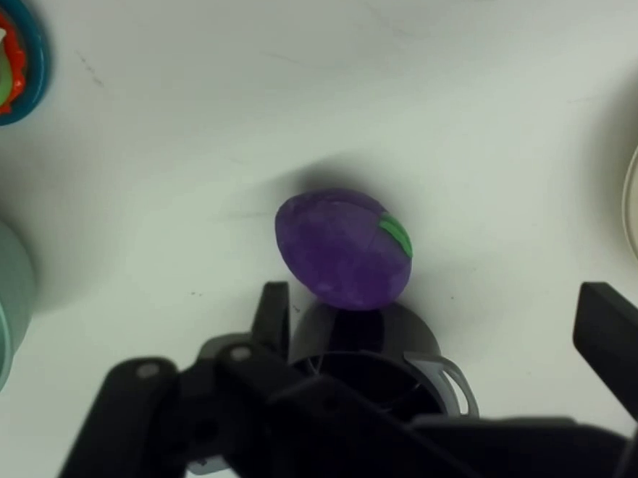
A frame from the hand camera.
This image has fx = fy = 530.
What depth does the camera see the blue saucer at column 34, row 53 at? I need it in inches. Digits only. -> 13.0
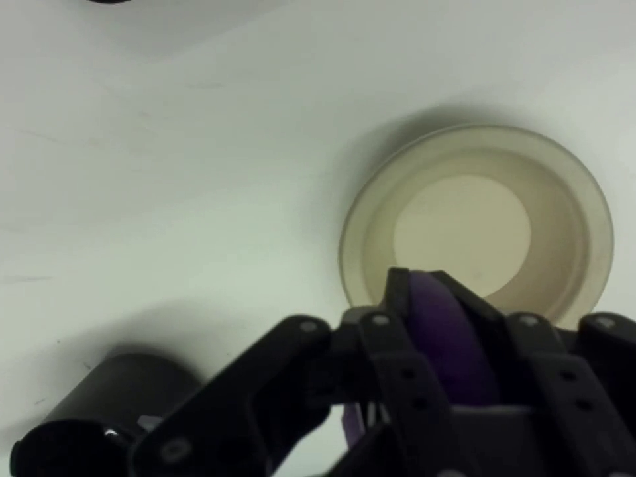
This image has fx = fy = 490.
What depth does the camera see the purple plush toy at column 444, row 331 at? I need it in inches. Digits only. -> 5.0
